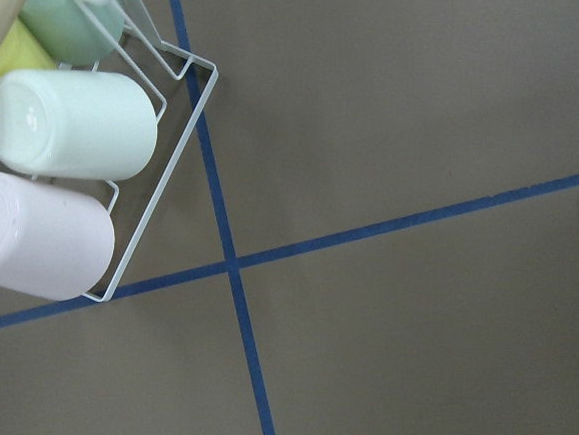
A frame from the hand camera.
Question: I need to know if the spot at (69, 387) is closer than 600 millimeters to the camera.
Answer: Yes

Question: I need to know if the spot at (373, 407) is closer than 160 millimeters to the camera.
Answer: No

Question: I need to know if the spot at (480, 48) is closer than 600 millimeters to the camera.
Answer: Yes

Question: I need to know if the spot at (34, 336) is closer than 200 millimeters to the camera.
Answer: No

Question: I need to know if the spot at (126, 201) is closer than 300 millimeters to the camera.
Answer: No

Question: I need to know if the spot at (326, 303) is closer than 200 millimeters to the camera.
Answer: No

